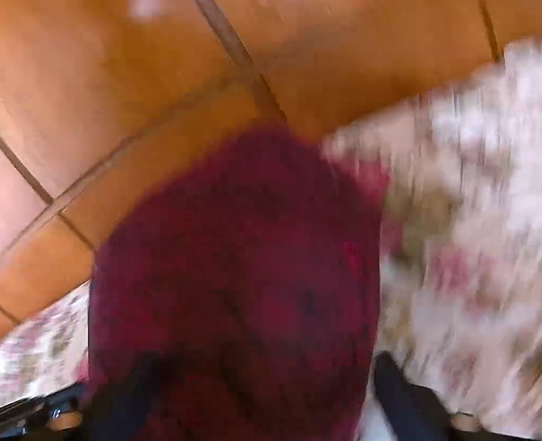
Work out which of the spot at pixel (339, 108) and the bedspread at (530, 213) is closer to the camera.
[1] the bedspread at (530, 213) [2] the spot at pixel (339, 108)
1
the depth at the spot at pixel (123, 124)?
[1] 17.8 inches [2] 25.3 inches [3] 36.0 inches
1
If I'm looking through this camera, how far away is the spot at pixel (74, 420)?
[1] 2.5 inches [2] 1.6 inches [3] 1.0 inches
1
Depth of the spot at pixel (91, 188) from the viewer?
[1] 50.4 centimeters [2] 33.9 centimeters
1
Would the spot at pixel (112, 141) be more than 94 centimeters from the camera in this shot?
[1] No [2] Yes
1
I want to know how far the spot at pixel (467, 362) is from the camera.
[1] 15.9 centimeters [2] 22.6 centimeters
1
